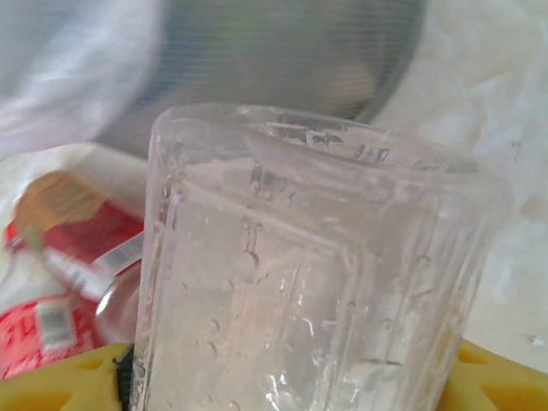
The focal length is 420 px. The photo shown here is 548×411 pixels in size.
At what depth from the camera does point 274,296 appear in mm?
72

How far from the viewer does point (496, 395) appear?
2.69 inches

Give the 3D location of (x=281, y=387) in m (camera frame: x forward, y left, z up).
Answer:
(0.073, -0.001, -0.032)

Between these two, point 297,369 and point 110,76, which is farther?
point 110,76

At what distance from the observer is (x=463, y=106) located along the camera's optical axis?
0.692 ft

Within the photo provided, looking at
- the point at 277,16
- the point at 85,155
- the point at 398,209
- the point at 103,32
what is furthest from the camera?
the point at 85,155

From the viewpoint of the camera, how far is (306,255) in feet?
0.231

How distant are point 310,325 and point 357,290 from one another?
0.010 meters

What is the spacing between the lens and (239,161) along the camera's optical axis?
73mm

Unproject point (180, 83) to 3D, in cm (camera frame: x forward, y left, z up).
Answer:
(13.7, 3.1, 4.0)

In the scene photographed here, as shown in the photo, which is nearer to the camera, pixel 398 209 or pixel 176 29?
pixel 398 209

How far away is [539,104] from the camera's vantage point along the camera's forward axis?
194 mm

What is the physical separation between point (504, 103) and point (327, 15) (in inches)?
4.12

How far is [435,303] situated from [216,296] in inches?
1.49

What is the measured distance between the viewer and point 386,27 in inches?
7.60

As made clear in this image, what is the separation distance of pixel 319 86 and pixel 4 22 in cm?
12.8

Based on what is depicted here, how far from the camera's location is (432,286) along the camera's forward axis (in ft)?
0.223

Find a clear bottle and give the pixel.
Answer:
(315, 287)
